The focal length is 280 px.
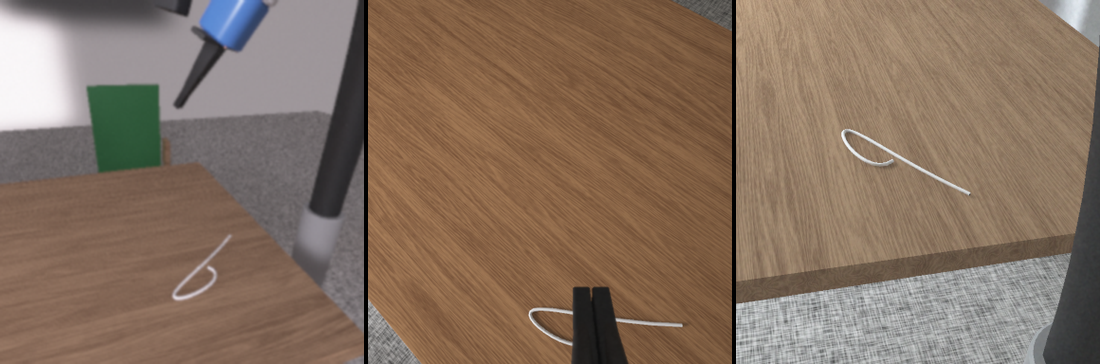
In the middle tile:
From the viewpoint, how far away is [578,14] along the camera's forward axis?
0.487 meters

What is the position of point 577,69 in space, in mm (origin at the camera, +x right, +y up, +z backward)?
(46, 187, -459)

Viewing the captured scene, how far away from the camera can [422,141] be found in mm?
475

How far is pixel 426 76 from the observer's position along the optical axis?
20.05 inches

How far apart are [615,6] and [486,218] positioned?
1.378 feet

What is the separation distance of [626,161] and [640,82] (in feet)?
0.438

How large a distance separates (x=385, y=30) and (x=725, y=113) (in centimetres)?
62.3

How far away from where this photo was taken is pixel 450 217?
0.431 meters

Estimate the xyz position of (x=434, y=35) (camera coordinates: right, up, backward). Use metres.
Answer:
(-0.212, 0.272, -0.532)

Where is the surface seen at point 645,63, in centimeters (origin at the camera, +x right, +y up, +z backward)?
(15.5, 19.1, -43.9)

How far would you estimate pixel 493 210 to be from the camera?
421mm

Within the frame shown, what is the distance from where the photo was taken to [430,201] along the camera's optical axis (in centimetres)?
44.4

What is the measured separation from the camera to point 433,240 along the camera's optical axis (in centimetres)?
42.6

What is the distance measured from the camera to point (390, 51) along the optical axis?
21.23 inches

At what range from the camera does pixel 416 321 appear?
0.399m

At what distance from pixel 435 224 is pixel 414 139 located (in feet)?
0.492

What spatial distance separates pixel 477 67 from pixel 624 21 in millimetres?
264
